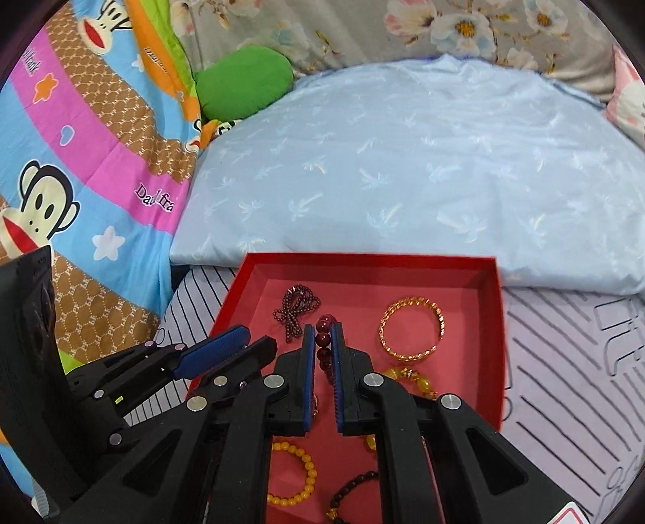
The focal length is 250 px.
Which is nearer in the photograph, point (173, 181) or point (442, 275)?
point (442, 275)

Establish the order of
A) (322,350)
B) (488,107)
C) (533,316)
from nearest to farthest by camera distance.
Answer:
(322,350), (533,316), (488,107)

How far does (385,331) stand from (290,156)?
1.018ft

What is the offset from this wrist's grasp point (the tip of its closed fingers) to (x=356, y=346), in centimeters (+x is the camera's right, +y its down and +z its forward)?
(2.8, 2.9, 8.3)

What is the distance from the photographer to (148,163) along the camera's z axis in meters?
0.392

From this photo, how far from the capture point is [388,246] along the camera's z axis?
0.733ft

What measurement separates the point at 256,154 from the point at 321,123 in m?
0.141

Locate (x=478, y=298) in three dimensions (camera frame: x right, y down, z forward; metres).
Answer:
(0.140, 0.025, 0.194)

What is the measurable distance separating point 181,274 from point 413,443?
0.407m

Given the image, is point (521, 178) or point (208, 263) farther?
point (208, 263)

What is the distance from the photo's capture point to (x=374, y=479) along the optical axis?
138 mm

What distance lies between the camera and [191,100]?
0.550m

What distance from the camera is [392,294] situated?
0.744 ft

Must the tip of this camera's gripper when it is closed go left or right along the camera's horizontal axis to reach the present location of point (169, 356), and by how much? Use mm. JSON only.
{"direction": "left", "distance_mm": 91}

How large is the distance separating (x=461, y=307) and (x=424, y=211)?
0.101m

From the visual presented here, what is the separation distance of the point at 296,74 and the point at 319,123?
0.518 meters

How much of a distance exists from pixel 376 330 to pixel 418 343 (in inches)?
1.56

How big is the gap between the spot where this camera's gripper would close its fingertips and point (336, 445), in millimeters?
109

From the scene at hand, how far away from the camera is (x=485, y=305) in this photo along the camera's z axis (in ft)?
0.576

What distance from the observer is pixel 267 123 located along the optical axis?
0.534 meters

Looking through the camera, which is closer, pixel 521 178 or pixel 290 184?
pixel 521 178

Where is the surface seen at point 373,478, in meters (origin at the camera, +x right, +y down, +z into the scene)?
(0.037, 0.157, 0.138)

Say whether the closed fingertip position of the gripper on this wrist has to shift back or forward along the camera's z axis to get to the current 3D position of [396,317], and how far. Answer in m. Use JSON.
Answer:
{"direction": "forward", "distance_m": 0.085}

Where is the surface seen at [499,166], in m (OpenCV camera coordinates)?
(0.219, -0.131, 0.235)

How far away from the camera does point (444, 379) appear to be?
0.557 feet

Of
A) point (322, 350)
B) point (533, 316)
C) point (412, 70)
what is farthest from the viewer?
point (412, 70)

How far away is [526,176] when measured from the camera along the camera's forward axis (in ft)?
0.704
